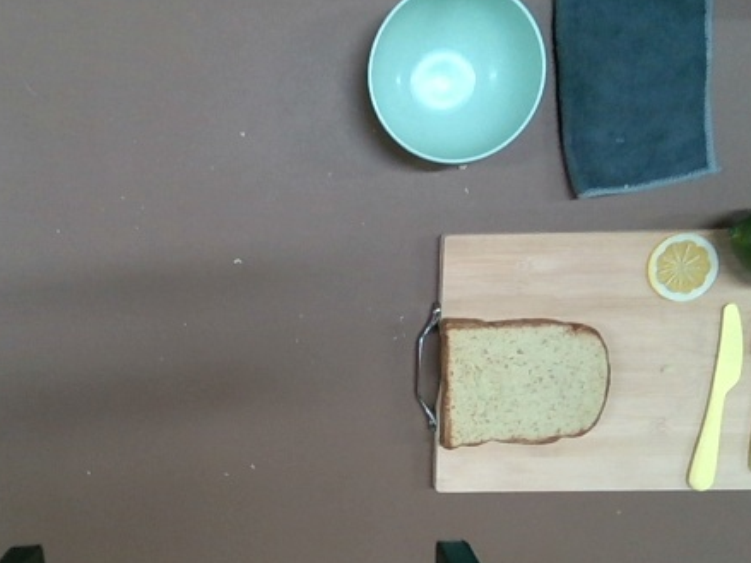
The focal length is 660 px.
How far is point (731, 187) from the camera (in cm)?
55.5
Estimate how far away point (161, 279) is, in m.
0.583
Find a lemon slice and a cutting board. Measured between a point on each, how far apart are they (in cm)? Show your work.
Lemon slice: pixel (683, 266), depth ≈ 55.9 cm
Cutting board: pixel (565, 276), depth ≈ 56.5 cm
Difference across the image ≈ 9.9 cm
Depth difference = 56.5 − 55.9 = 0.6 cm
Distance = √(difference across the image² + depth difference²) = √(9.9² + 0.6²) = 9.9 cm
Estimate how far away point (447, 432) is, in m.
0.578
